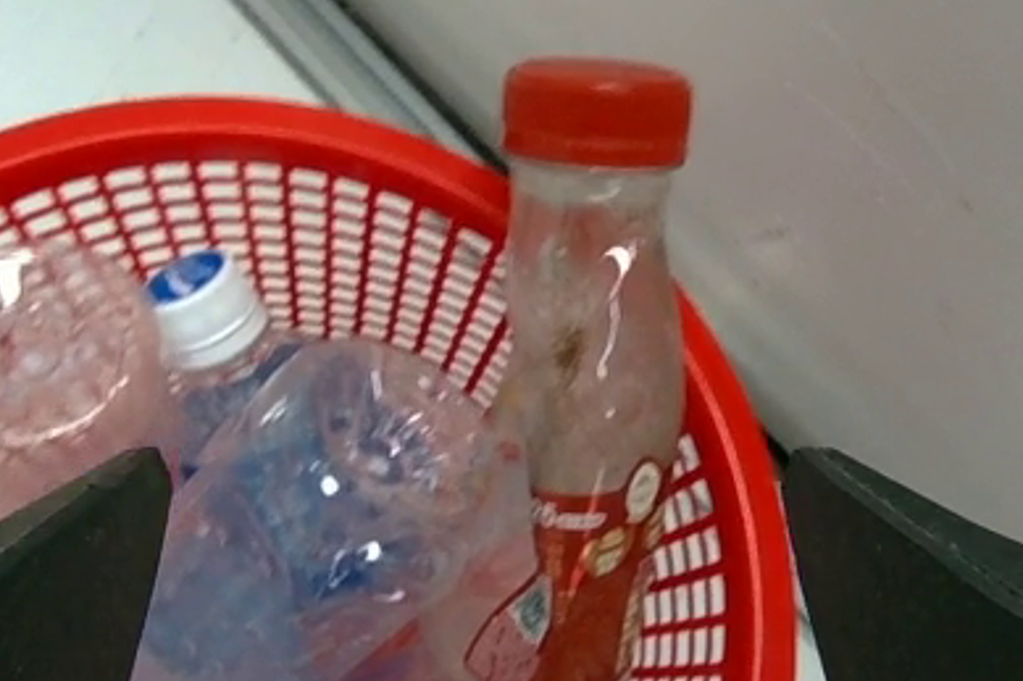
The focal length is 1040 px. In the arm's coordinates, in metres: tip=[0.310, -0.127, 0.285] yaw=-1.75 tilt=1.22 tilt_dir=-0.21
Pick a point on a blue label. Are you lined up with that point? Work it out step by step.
Blue label: pixel (190, 274)
Spot straight below the gripper: (437, 565)
Gap right in the image ≈ -0.066 m
Gap up in the image ≈ 0.078 m
Image right, in the arm's axes = (cos(yaw), sin(yaw)) = (cos(-1.75), sin(-1.75)) = (-0.178, -0.984)
Image up, in the arm's axes = (-sin(yaw), cos(yaw)) = (0.984, -0.178)
Move = gap right × image right + gap up × image up = -0.066 × (-0.178, -0.984) + 0.078 × (0.984, -0.178) = (0.088, 0.051) m
Target = tip + move = (0.310, -0.127) + (0.088, 0.051) = (0.398, -0.076) m
Distance to move = √(0.088² + 0.051²) = 0.102 m
Lined up (within 0.02 m)? 0.102 ≥ 0.02, so no
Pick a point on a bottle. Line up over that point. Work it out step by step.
Bottle: pixel (27, 353)
Spot straight below the gripper: (437, 565)
Gap right in the image ≈ -0.095 m
Gap up in the image ≈ 0.045 m
Image right, in the arm's axes = (cos(yaw), sin(yaw)) = (cos(-1.75), sin(-1.75)) = (-0.178, -0.984)
Image up, in the arm's axes = (-sin(yaw), cos(yaw)) = (0.984, -0.178)
Move = gap right × image right + gap up × image up = -0.095 × (-0.178, -0.984) + 0.045 × (0.984, -0.178) = (0.061, 0.085) m
Target = tip + move = (0.310, -0.127) + (0.061, 0.085) = (0.371, -0.042) m
Distance to move = √(0.061² + 0.085²) = 0.105 m
Lined up to begin with (within 0.02 m)? 0.105 ≥ 0.02, so no
